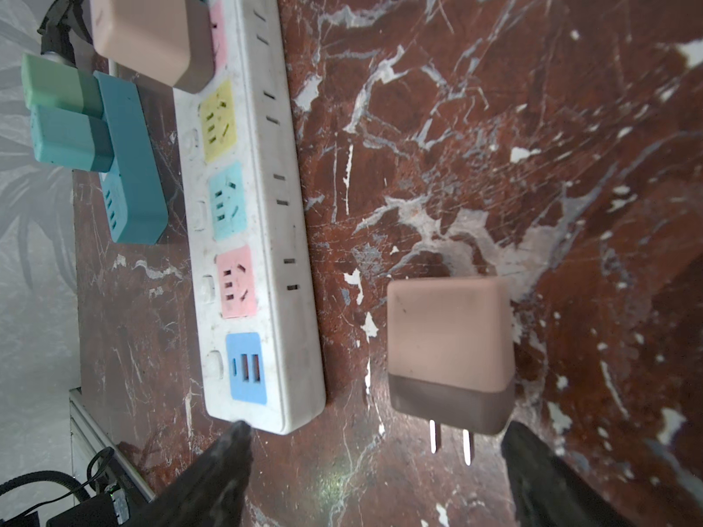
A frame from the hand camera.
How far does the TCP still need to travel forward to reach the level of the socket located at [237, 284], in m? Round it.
Approximately 0.08 metres.
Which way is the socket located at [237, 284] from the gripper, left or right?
Left.
